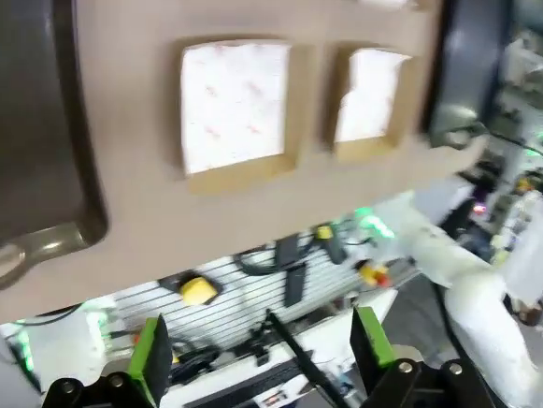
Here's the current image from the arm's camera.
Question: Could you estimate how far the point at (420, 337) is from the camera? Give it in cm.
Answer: ~318.7 centimeters

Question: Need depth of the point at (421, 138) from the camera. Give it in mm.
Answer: ~543 millimeters

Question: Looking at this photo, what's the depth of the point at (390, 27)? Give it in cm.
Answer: ~37.3 centimeters

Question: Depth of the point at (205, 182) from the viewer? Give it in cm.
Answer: ~33.5 centimeters

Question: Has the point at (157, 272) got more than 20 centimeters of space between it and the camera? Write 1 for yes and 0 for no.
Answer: 1

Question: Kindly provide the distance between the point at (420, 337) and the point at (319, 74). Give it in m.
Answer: ~3.579 meters

